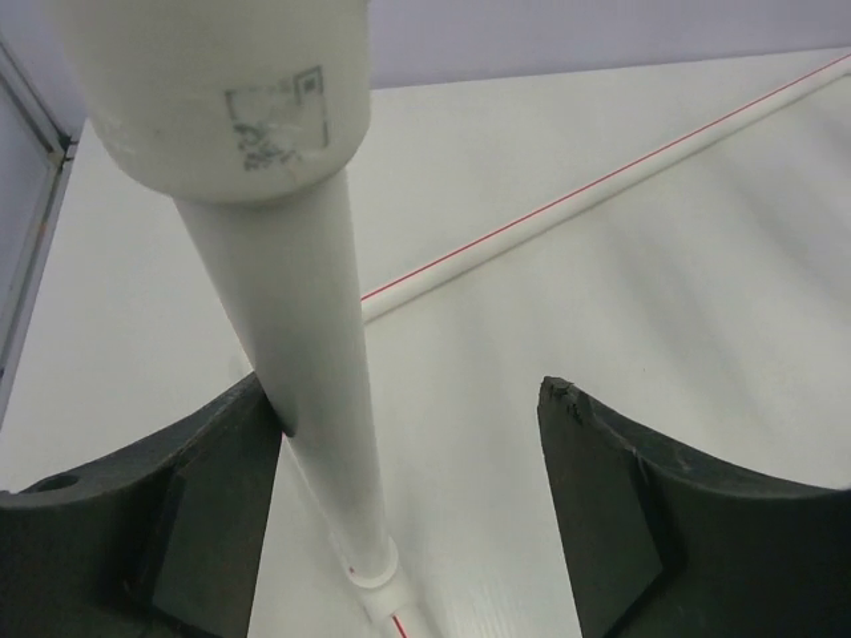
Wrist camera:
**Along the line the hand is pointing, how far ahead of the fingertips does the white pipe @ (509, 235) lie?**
302 mm

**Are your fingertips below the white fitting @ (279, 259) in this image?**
Yes

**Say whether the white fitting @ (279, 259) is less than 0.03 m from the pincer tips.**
No

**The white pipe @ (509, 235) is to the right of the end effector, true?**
Yes

